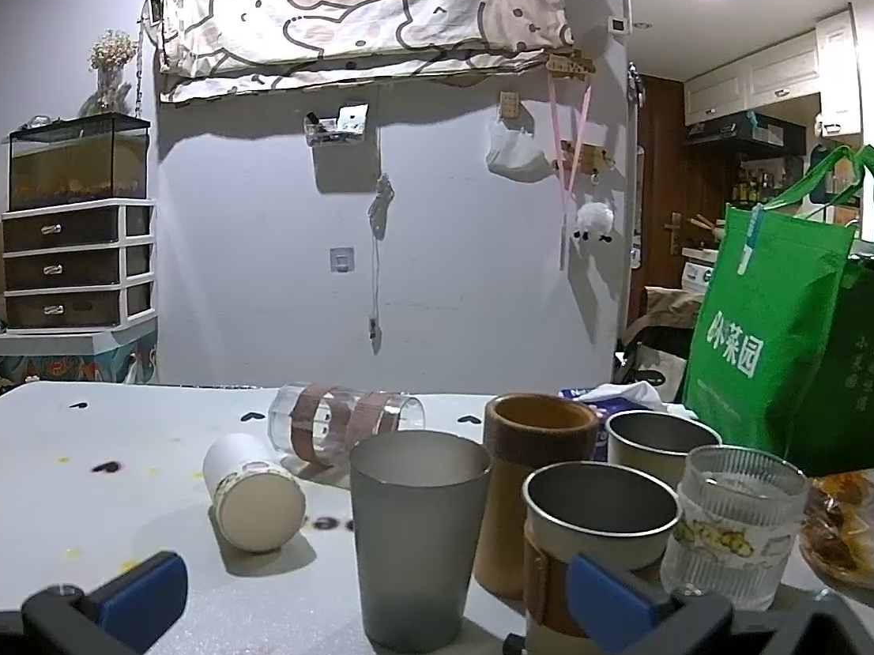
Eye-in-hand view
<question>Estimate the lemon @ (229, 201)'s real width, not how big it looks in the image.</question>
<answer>not in this picture</answer>
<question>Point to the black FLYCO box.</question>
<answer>can't see any black FLYCO box</answer>
